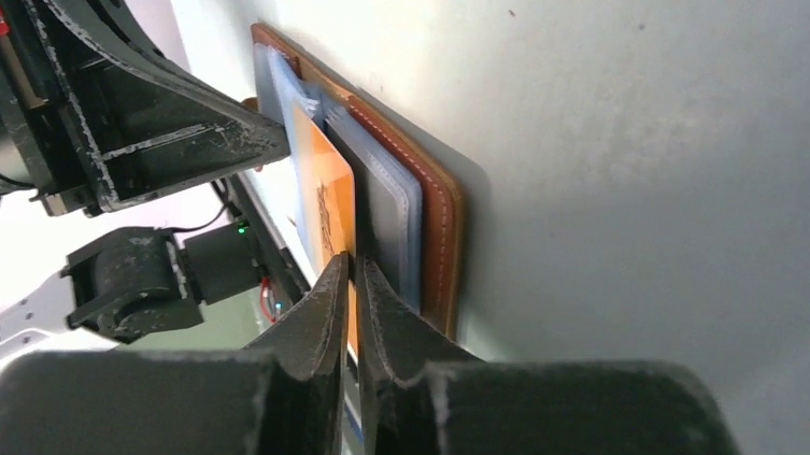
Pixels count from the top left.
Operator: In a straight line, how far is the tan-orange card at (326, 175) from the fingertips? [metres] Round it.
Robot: 0.03 m
